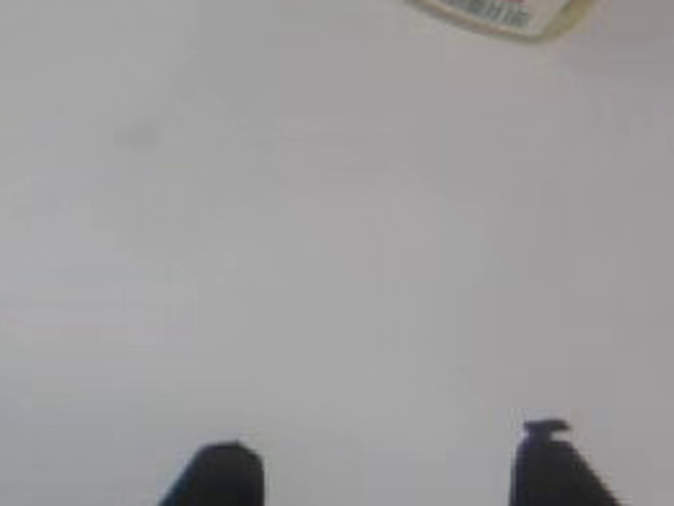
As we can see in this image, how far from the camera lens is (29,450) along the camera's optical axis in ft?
1.09

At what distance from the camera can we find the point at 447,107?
351 millimetres

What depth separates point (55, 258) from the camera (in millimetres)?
338

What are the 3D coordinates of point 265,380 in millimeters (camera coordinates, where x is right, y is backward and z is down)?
(-19, -338, 33)

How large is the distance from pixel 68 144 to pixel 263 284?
64 millimetres

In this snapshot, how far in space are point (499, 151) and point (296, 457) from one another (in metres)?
0.10

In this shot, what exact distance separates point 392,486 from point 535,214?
3.28 inches

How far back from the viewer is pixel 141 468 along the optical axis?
1.092 ft

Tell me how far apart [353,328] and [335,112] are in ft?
0.19

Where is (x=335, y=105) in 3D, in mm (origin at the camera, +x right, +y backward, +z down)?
(0, -349, -41)

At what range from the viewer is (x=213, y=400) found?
336 millimetres

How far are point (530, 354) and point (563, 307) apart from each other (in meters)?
0.02

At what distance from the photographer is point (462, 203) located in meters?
0.35

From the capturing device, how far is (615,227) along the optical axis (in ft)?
1.15

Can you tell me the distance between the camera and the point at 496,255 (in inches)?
13.68

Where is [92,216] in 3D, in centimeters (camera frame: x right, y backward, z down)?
(-6.5, -34.0, -1.0)

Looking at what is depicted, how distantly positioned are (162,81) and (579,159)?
117mm

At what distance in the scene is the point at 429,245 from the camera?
1.136ft
